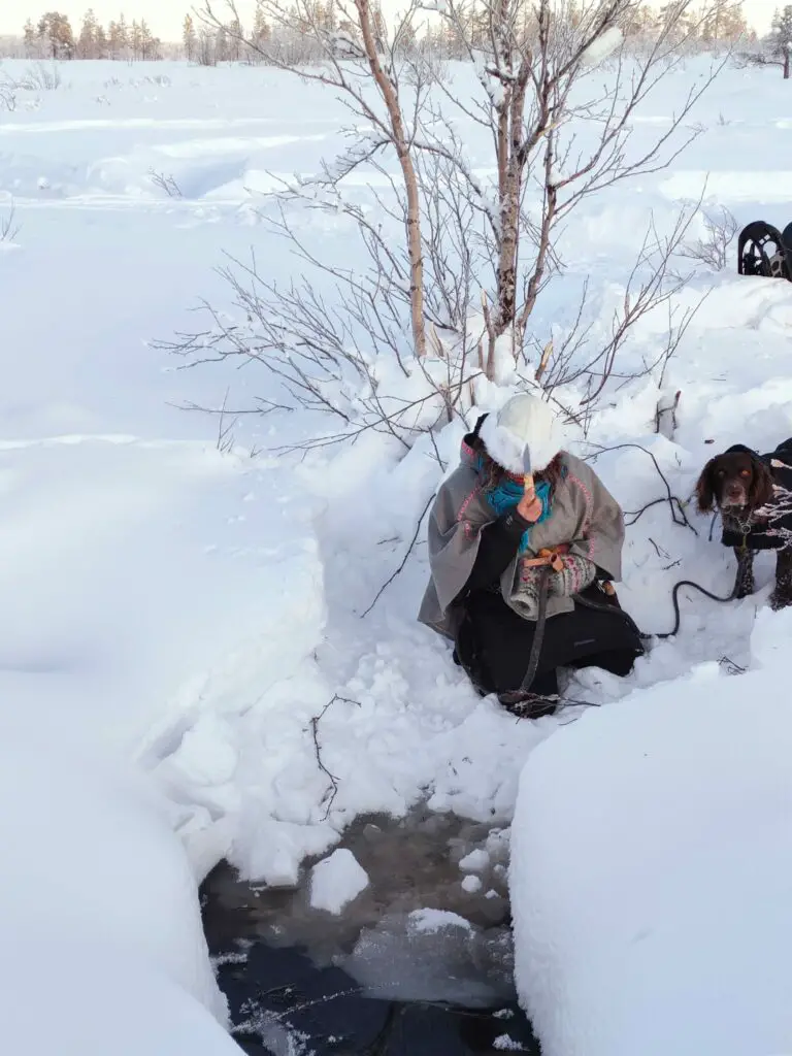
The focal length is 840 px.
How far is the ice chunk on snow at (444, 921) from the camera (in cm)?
246.1
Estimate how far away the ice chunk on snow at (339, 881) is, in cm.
255.3
